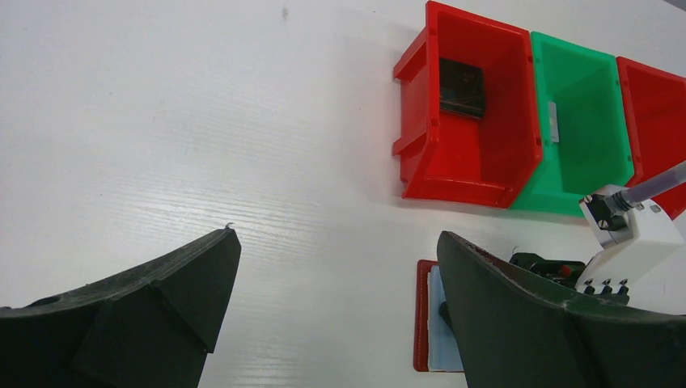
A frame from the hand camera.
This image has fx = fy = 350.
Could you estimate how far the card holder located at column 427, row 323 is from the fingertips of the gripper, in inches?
9.0 in.

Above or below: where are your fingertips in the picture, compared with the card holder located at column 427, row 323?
Above.

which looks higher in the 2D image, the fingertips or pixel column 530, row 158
Pixel column 530, row 158.

